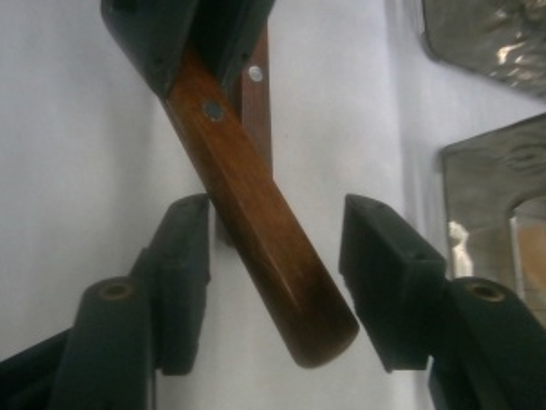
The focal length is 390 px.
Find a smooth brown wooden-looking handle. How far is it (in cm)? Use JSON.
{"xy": [313, 318], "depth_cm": 8.3}
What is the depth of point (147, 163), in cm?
12.6
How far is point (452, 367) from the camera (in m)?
0.063
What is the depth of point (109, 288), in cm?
6.6
